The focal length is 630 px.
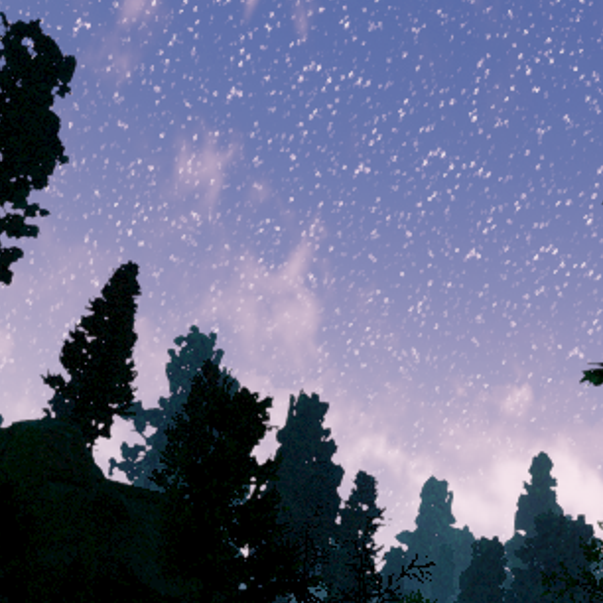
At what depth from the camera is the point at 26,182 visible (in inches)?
2433

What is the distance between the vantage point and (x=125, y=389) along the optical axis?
2051 inches

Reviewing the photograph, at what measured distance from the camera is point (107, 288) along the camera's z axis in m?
46.8

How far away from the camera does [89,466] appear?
3214cm

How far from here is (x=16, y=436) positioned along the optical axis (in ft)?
106

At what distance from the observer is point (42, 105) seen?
59336 millimetres

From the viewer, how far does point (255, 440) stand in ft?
67.8

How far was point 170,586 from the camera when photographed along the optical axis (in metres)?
30.2

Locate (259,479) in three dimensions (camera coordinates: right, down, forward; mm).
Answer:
(-1479, 6237, 20977)

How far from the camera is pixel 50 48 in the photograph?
6545 centimetres
